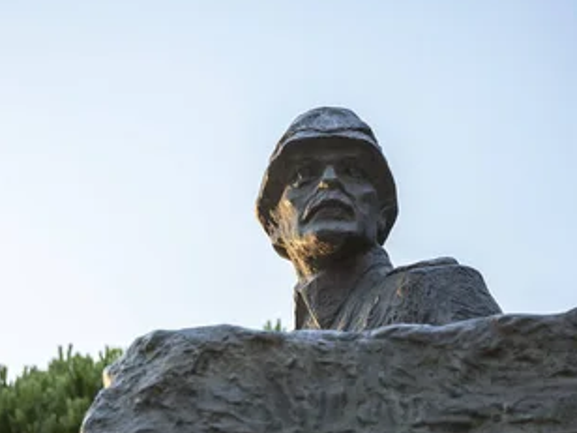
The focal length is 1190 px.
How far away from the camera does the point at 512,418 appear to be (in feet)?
8.68

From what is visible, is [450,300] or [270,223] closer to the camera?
[450,300]

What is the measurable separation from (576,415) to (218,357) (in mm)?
821

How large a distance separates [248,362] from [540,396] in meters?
0.67

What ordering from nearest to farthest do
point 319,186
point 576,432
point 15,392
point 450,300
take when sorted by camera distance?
point 576,432
point 450,300
point 319,186
point 15,392

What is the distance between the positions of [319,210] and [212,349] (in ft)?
4.84

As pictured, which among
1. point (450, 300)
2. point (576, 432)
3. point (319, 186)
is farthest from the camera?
point (319, 186)

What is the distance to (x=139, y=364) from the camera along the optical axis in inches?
111

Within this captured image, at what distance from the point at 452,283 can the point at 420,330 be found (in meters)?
0.81

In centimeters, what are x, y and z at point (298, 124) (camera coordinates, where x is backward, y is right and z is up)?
(-436, 4, 34)

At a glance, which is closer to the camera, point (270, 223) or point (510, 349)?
point (510, 349)

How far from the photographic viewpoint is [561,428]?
2.62 metres

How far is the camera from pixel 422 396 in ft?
8.81

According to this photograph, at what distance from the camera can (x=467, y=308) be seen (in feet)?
11.4

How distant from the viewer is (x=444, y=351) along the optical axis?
8.98ft

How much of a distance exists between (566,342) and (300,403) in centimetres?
63

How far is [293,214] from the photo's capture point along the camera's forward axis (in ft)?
14.1

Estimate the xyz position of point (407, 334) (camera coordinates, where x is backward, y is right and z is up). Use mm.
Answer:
(-2759, 277, -275)

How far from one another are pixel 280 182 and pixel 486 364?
183cm

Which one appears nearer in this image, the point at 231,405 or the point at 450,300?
the point at 231,405

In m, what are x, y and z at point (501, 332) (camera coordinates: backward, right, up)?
(-2.75, 0.49, -0.27)

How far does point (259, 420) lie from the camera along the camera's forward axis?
2.68 metres

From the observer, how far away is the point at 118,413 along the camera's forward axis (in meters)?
2.73
